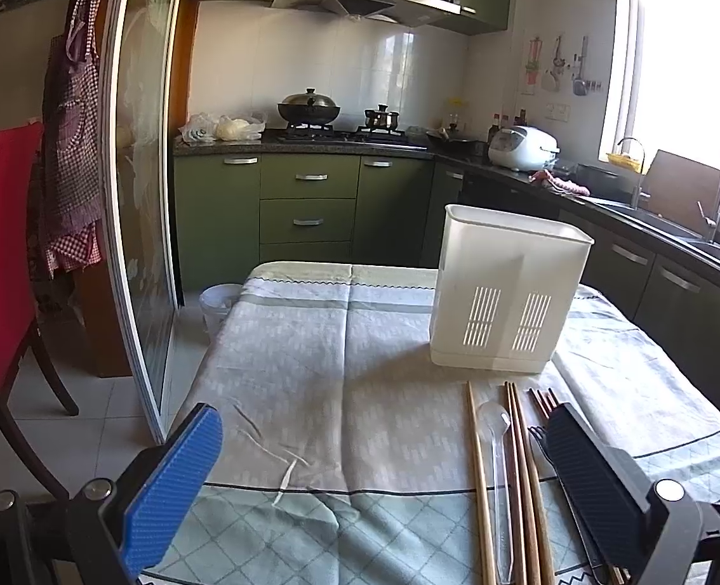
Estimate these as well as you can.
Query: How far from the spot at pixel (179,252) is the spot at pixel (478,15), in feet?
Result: About 6.8 feet.
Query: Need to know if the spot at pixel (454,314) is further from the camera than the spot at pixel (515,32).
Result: No.
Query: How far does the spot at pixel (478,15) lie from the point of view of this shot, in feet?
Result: About 5.8 feet.
